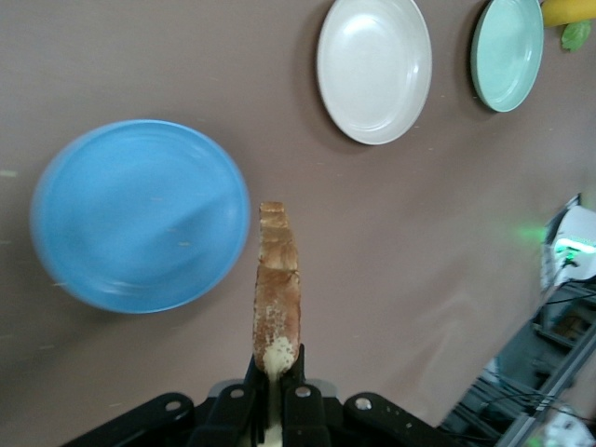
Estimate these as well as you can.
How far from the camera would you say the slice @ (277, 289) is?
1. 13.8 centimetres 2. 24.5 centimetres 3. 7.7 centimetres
1
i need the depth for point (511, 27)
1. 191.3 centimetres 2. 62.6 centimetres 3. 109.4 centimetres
2
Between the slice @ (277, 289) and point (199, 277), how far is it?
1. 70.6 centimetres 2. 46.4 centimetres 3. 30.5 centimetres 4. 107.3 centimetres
3
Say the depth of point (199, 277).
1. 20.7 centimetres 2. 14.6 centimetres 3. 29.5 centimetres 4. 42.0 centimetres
4
